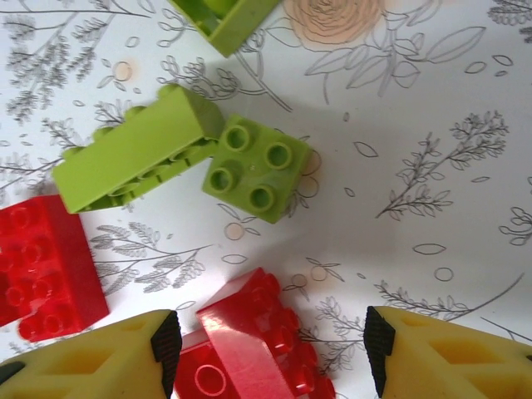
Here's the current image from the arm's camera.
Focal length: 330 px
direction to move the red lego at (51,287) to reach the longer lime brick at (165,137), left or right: right
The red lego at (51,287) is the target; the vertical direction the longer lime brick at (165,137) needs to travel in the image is down.
